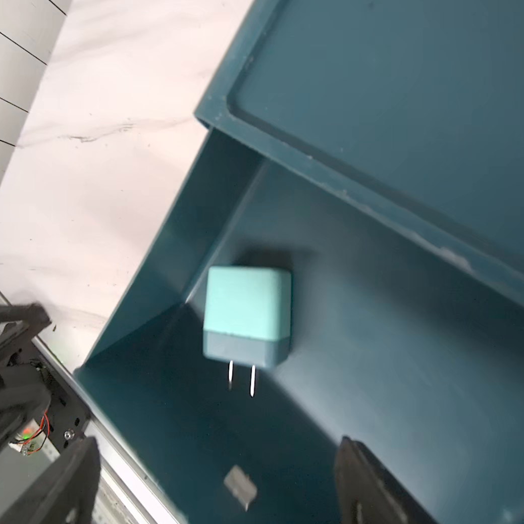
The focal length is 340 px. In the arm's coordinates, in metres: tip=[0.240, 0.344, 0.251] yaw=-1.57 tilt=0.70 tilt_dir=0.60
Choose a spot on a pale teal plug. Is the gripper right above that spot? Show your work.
Pale teal plug: pixel (246, 318)
Spot straight below the gripper: (297, 388)
Offset right in the image ≈ -0.019 m
Offset up in the image ≈ 0.034 m
Image right, in the arm's axes = (cos(yaw), sin(yaw)) = (cos(-1.57), sin(-1.57)) = (0.001, -1.000)
Image up, in the arm's axes = (-sin(yaw), cos(yaw)) = (1.000, 0.001)
Move = offset right · image right + offset up · image up = -0.019 · (0.001, -1.000) + 0.034 · (1.000, 0.001) = (0.034, 0.019) m
New position = tip + move = (0.240, 0.344) + (0.034, 0.019) = (0.274, 0.363) m
Distance to move = √(0.034² + 0.019²) = 0.039 m
Lined up (within 0.02 m)? 0.039 ≥ 0.02, so no
